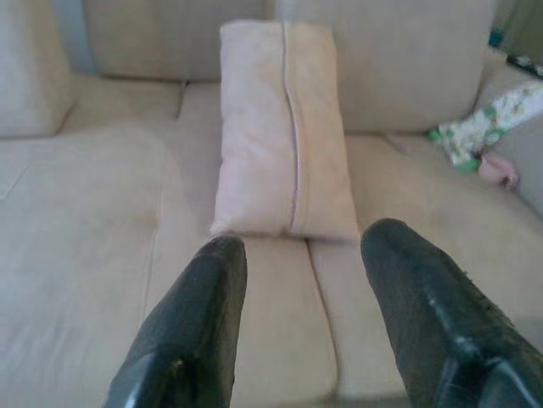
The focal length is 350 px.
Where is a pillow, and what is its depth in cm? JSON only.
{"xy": [285, 183], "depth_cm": 60.0}
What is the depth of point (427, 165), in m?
0.886
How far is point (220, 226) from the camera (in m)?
0.605
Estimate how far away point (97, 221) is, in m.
0.648
